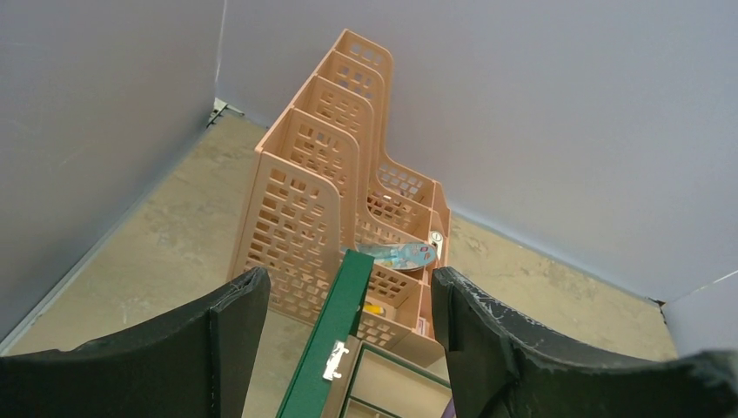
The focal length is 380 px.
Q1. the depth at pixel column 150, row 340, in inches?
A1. The depth of pixel column 150, row 340 is 2.9 in.

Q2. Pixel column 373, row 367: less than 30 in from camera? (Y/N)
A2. Y

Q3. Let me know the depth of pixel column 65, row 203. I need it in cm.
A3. The distance between the lens and pixel column 65, row 203 is 43.5 cm.

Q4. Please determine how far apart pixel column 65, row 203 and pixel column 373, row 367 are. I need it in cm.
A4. The real-world distance between pixel column 65, row 203 and pixel column 373, row 367 is approximately 42.4 cm.

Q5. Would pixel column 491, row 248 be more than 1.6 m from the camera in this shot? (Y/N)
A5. N

